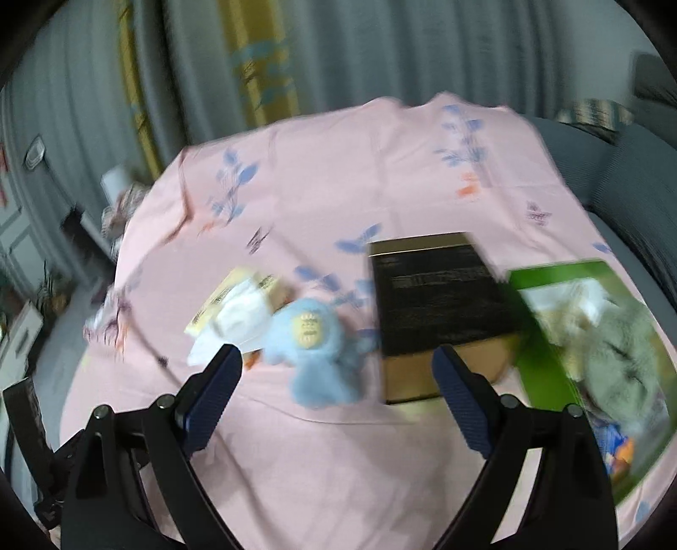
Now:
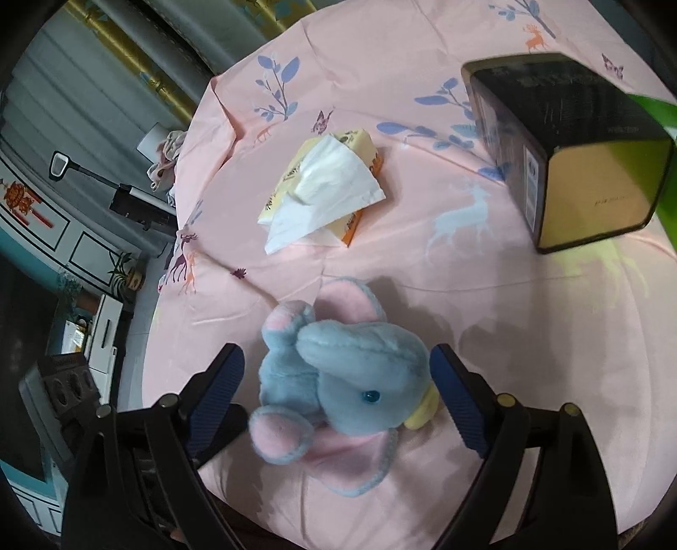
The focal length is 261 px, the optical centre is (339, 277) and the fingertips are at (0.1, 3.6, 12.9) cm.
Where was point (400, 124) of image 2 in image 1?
[314, 269]
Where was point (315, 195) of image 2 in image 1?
[230, 330]
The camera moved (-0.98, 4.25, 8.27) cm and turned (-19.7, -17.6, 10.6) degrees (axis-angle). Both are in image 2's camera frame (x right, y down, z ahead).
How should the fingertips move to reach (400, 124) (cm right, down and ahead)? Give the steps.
Match in image 1: (314, 269)
Lens distortion: too large to triangulate
Depth by eye ~ 26.0 cm
Right of the camera ~ 7.1 cm
Down from the camera ~ -17.9 cm
From the fingertips = (right, down, depth) - fingertips = (7.1, -17.9, 26.0) - (0.1, 3.6, 12.9) = (7.0, -21.5, 13.1) cm
Is that point where the fingertips would close? no
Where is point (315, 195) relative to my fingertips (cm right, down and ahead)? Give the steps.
Match in image 1: (230, 330)
Lens distortion: too large to triangulate
Depth by eye ~ 20.0 cm
Right of the camera ~ -2.0 cm
Down from the camera ~ -6.5 cm
From the fingertips = (right, down, depth) - fingertips = (-2.0, -6.5, 20.0) - (0.1, 3.6, 12.9) = (-2.1, -10.1, 7.1) cm
Is that point where the fingertips would close? no
